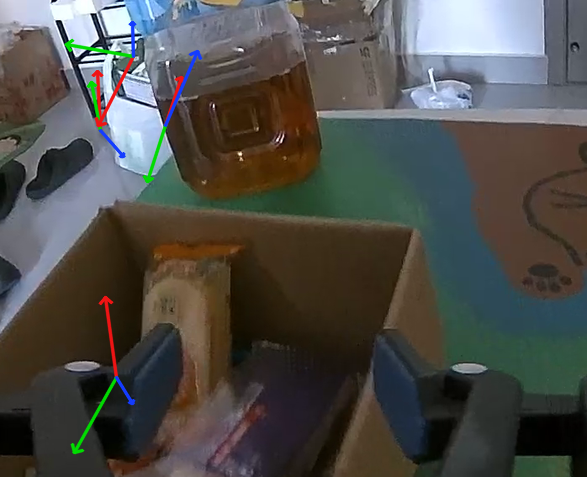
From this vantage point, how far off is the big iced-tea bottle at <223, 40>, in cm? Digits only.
38.1

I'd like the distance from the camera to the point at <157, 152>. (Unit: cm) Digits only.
184.8

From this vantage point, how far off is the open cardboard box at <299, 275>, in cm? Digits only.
27.9

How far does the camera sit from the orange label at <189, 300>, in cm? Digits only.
26.8

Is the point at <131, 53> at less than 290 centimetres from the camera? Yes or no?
yes

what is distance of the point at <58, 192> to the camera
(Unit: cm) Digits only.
194.3

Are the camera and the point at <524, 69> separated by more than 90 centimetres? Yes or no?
yes

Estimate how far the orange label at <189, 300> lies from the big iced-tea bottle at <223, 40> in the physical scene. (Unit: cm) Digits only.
18.9

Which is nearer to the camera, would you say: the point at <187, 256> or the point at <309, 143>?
point at <187, 256>

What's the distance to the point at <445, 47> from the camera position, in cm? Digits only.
191.3

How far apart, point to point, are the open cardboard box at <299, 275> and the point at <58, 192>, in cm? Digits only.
183.9

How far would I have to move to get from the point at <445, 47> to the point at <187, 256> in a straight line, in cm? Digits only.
182.5

